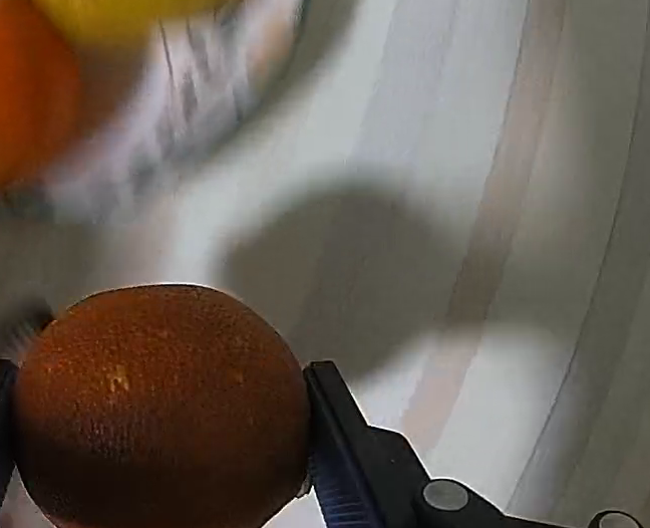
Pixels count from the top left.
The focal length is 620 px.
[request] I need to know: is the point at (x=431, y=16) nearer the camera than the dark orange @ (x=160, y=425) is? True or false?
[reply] false
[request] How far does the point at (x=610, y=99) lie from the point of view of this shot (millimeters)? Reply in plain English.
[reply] 154 millimetres or so.
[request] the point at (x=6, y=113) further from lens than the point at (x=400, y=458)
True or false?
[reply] true
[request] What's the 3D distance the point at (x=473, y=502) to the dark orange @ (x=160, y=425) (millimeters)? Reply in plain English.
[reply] Just about 46 millimetres.
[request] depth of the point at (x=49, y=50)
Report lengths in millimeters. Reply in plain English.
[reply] 124 millimetres, roughly.
